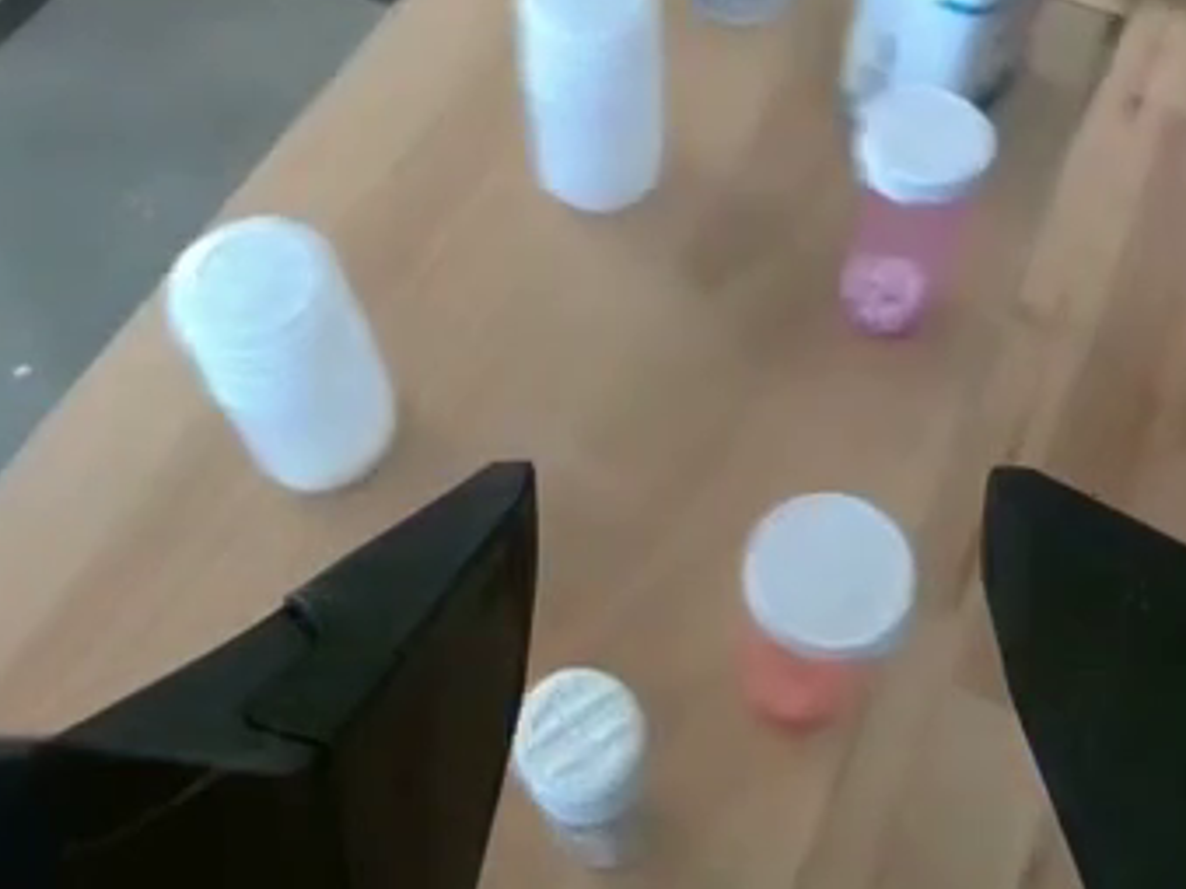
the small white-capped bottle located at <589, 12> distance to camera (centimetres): 25.4
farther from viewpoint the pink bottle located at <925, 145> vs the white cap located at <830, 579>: pink bottle
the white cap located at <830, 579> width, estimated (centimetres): 2.7
